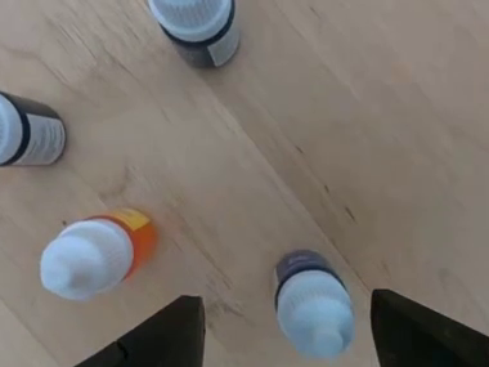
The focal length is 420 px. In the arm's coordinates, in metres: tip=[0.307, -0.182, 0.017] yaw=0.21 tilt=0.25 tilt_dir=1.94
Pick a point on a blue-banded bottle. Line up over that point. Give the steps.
Blue-banded bottle: at (314, 305)
Spot straight below the gripper: (288, 305)
Gap right in the image ≈ 0.004 m
Gap up in the image ≈ 0.006 m
Image right, in the arm's axes = (cos(yaw), sin(yaw)) = (cos(0.21), sin(0.21)) = (0.978, 0.208)
Image up, in the arm's axes = (-sin(yaw), cos(yaw)) = (-0.208, 0.978)
Move = gap right · image right + gap up · image up = 0.004 · (0.978, 0.208) + 0.006 · (-0.208, 0.978) = (0.003, 0.007) m
Goal = tip + move = (0.307, -0.182) + (0.003, 0.007) = (0.310, -0.175) m
Length of the move = √(0.003² + 0.007²) = 0.008 m
Lined up before the move (within 0.02 m)? 0.008 < 0.02, so yes
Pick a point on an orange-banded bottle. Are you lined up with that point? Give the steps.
Orange-banded bottle: at (93, 253)
Spot straight below the gripper: (288, 305)
Gap right in the image ≈ -0.041 m
Gap up in the image ≈ 0.017 m
Image right, in the arm's axes = (cos(yaw), sin(yaw)) = (cos(0.21), sin(0.21)) = (0.978, 0.208)
Image up, in the arm's axes = (-sin(yaw), cos(yaw)) = (-0.208, 0.978)
Move = gap right · image right + gap up · image up = -0.041 · (0.978, 0.208) + 0.017 · (-0.208, 0.978) = (-0.044, 0.008) m
Goal = tip + move = (0.307, -0.182) + (-0.044, 0.008) = (0.263, -0.174) m
Length of the move = √((-0.044)² + 0.008²) = 0.045 m
Lined up (within 0.02 m)? 0.045 ≥ 0.02, so no
